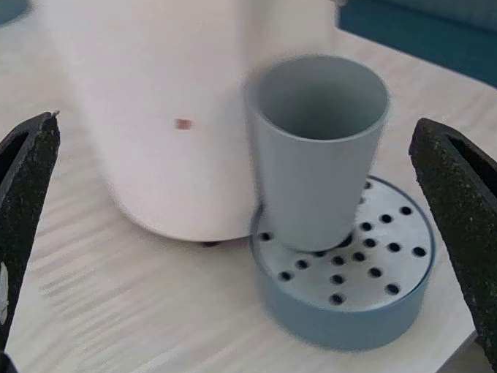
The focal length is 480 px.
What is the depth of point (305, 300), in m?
0.30
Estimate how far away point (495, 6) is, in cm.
108.5
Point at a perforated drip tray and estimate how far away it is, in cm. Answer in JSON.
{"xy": [344, 291], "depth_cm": 30.2}
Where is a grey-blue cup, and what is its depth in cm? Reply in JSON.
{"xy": [318, 96], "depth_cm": 30.8}
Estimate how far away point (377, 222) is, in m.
0.34
